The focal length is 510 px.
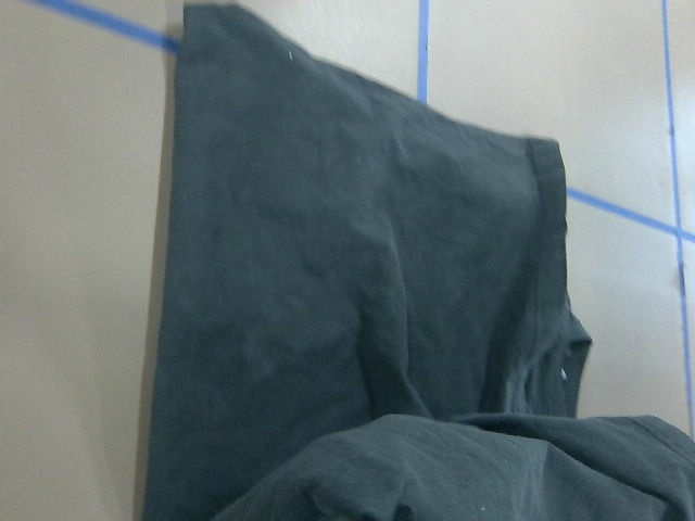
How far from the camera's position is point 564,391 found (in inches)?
17.75

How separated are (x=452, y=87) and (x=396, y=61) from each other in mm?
59

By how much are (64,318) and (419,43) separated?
0.333 meters

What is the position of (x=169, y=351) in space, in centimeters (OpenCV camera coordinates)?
(-9.9, 4.9, 28.2)

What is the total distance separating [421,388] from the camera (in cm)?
36.0

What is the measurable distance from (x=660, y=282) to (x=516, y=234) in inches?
10.26

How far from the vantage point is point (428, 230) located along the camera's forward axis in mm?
386

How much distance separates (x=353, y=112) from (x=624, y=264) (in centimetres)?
35.7

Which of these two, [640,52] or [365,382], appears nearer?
[365,382]

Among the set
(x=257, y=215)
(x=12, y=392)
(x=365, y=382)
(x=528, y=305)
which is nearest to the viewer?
(x=12, y=392)

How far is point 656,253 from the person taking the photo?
22.61 inches

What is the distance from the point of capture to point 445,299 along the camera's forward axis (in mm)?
385

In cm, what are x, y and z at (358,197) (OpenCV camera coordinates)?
(0.8, -4.6, 35.2)

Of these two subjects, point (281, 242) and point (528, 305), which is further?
point (528, 305)

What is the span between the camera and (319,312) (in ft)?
1.062

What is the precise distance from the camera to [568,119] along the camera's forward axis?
51.6 cm

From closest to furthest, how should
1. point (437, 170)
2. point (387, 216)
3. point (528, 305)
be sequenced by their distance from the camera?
1. point (387, 216)
2. point (437, 170)
3. point (528, 305)

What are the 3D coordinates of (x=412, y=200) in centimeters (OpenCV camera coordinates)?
(4.8, -4.8, 38.1)

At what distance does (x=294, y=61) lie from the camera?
0.343 m

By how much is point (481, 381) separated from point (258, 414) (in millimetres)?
182

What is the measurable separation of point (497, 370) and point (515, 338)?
1.27 inches

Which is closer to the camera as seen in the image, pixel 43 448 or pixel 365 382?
pixel 43 448

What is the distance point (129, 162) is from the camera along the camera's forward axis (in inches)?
11.32
